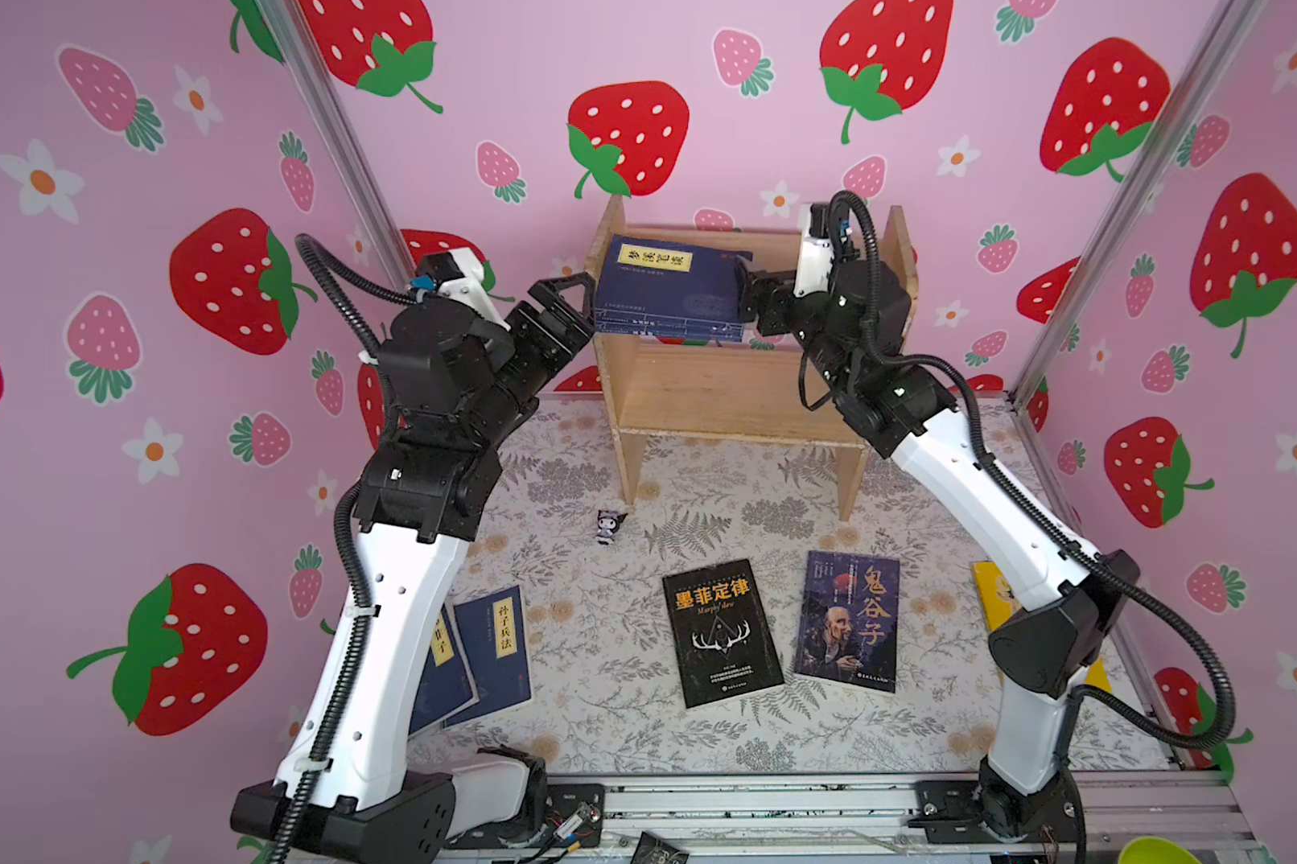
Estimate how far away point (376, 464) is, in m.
0.43
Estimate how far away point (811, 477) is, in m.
1.11
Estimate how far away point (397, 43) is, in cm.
79.0
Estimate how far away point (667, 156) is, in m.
0.91
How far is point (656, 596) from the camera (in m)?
0.96
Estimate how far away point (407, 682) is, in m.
0.41
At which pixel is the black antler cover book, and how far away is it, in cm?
(723, 643), 88.6 cm
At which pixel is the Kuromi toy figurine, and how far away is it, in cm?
(607, 524), 101.0 cm
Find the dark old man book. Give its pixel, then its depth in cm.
(848, 627), 90.3 cm
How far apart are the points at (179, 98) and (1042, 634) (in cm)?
98.7
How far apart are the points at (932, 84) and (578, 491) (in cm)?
85.5
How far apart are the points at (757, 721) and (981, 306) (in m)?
0.85
